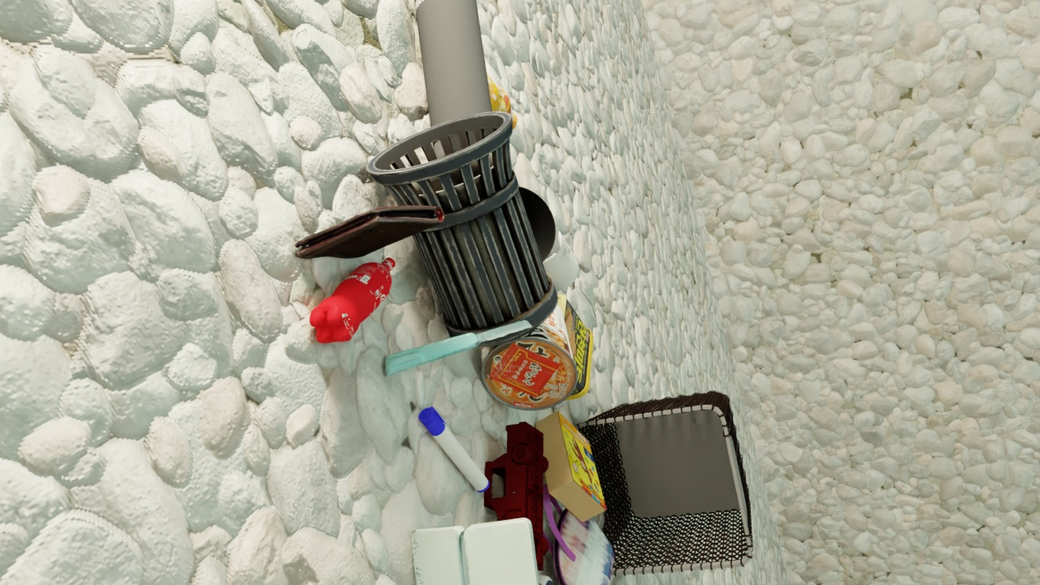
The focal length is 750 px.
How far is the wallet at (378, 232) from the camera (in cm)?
71.3
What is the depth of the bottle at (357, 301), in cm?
72.3
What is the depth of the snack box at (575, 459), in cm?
105.6
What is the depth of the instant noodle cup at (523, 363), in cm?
99.9
